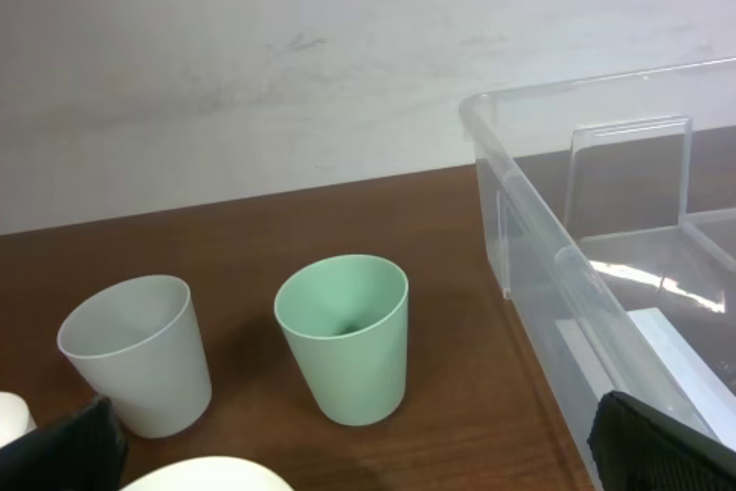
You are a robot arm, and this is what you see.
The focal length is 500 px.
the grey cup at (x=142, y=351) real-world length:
100 millimeters
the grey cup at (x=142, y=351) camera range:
269 millimeters
